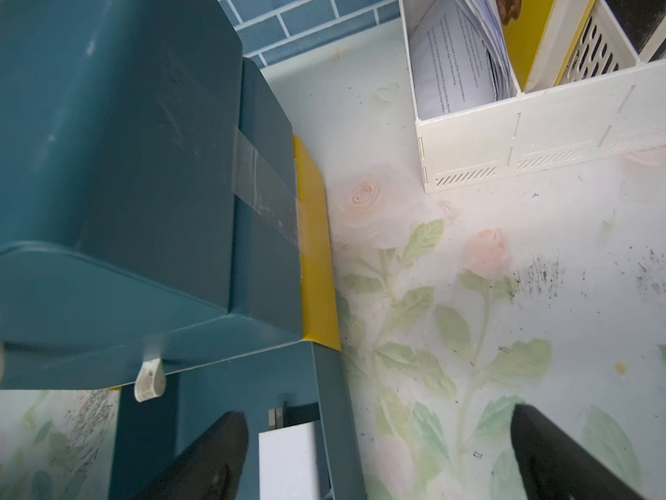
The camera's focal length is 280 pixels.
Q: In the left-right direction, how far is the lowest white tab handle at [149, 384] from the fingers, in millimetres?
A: That's 141 millimetres left.
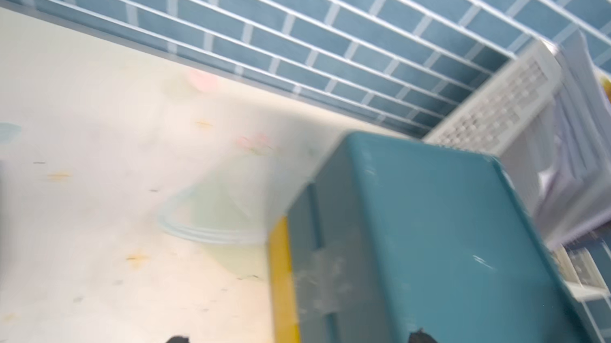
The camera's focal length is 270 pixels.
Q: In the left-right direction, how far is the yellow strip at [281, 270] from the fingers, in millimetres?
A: That's 22 millimetres left.
